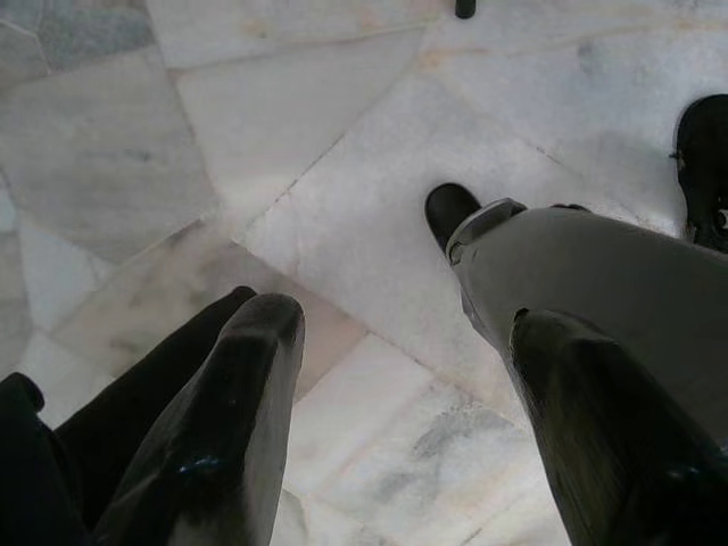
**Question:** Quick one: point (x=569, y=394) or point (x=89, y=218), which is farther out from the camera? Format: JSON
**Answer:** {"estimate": "point (x=89, y=218)"}

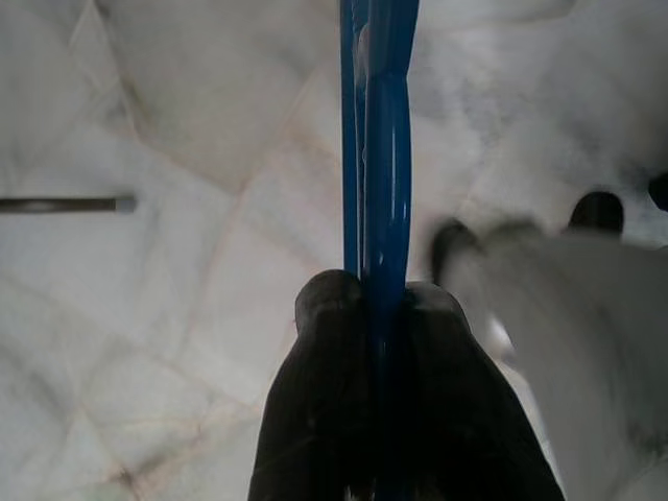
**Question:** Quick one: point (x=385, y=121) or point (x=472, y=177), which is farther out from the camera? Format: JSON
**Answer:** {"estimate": "point (x=472, y=177)"}

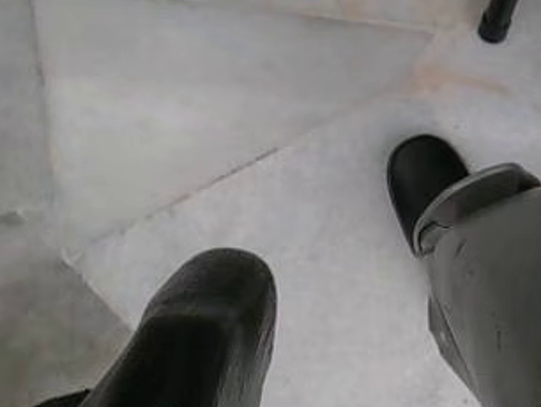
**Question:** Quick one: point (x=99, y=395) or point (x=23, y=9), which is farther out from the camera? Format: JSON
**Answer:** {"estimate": "point (x=23, y=9)"}

